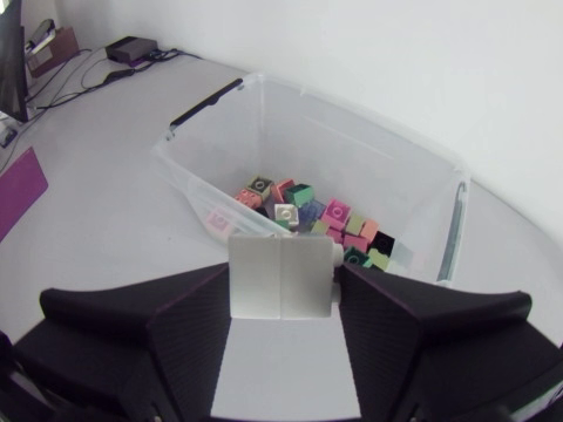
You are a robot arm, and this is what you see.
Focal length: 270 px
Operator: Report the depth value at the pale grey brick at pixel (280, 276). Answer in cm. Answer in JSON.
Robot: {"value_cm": 10.1}
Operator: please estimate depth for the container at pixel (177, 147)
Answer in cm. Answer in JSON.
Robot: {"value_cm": 25.0}
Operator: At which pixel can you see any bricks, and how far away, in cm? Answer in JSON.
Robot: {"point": [312, 217], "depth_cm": 36.4}
